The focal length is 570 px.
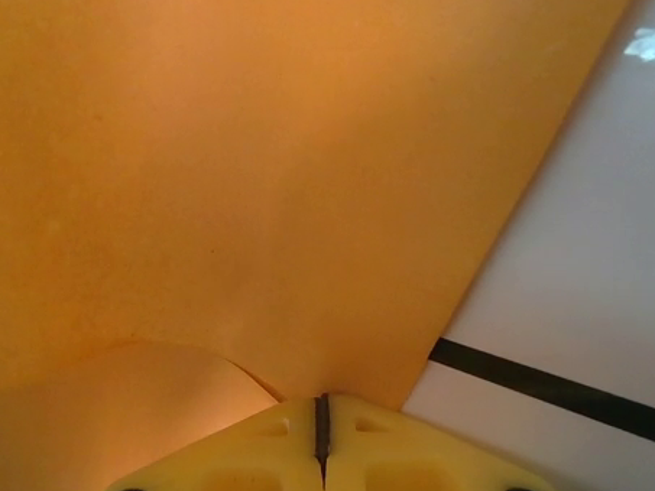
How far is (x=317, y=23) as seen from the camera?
63 mm

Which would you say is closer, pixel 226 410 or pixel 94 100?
pixel 94 100

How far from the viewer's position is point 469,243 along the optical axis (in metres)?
0.065

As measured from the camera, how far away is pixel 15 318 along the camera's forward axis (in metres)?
0.086

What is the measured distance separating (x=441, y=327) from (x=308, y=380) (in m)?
0.029

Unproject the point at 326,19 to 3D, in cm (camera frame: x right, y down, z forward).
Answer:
(0.0, -2.5, 6.2)

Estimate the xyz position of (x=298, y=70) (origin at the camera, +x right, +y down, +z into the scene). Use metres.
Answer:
(-0.003, -0.021, 0.067)

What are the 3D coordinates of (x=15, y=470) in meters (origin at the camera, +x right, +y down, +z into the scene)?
(-0.051, 0.037, 0.093)

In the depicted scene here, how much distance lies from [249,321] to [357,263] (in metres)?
0.025

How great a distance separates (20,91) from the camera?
74 mm

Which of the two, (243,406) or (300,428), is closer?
(300,428)

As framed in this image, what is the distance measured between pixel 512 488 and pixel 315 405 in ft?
0.102

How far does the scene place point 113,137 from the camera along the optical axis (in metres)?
0.078

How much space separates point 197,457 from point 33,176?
0.044 metres

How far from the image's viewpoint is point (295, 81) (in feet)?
0.224

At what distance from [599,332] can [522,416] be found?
16 mm

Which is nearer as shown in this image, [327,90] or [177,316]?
[327,90]

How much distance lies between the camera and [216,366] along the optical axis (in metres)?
0.098

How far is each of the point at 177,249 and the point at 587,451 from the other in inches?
2.37

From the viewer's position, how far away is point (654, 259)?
0.174 ft

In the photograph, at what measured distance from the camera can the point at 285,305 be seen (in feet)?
0.286
